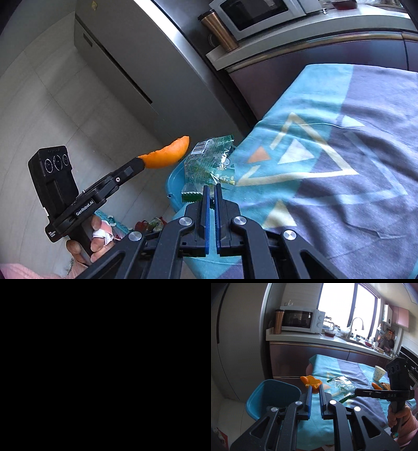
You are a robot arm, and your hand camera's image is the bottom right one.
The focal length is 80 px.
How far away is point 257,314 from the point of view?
12.12 inches

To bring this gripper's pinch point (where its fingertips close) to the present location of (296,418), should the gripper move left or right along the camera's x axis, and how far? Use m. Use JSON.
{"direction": "left", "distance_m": 0.018}

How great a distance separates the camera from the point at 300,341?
0.576 m

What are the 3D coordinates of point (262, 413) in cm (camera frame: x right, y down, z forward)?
(-25.2, 22.6, 26.9)

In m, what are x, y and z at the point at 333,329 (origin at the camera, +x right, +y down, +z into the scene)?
(0.252, -0.514, 0.979)

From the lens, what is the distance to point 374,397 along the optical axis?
0.136 metres

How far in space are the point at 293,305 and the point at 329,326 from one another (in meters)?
0.578

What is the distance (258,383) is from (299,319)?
26.93 inches

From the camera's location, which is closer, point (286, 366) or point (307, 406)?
point (307, 406)

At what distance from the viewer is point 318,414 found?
0.181 metres

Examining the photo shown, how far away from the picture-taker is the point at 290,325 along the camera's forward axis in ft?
2.164

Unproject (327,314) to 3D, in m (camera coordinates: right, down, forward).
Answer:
(0.212, -0.869, 1.119)

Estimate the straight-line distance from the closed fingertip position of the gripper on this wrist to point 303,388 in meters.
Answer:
0.730

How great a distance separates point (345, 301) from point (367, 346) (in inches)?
36.08

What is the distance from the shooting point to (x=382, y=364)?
41.77 inches

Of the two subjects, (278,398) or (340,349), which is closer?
(278,398)

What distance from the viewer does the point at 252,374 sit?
50.8 cm

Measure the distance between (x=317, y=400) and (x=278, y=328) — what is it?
23.09 inches

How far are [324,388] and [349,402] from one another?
102 millimetres

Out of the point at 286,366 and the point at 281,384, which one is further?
the point at 286,366

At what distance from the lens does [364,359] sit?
85.1cm

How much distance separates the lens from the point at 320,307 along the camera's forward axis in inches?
40.36

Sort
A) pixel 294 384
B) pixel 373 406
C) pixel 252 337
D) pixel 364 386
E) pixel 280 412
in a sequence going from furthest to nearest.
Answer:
pixel 294 384, pixel 252 337, pixel 364 386, pixel 373 406, pixel 280 412

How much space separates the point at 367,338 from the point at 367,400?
1862 mm

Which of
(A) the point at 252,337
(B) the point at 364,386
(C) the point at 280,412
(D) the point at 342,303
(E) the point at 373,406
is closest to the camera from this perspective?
(C) the point at 280,412

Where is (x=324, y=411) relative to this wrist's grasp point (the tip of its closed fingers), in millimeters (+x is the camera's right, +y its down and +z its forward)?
(10, 11, -58)

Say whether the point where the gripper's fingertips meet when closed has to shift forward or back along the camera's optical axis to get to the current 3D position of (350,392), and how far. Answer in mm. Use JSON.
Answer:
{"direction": "forward", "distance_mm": 38}
